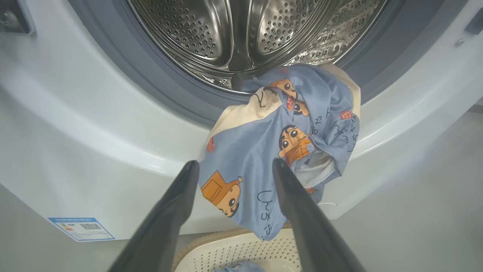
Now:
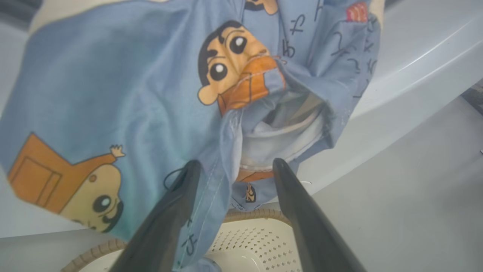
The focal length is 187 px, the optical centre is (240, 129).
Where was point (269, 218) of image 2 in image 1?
hidden
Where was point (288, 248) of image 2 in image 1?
hidden
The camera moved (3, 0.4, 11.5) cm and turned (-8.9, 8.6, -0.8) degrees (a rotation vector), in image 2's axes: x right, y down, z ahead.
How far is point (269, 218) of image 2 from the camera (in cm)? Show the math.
Match in image 1: hidden, so can't triangulate
Depth ≈ 23.6 cm
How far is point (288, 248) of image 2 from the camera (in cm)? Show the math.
Match in image 1: hidden, so can't triangulate
Depth ≈ 24.4 cm
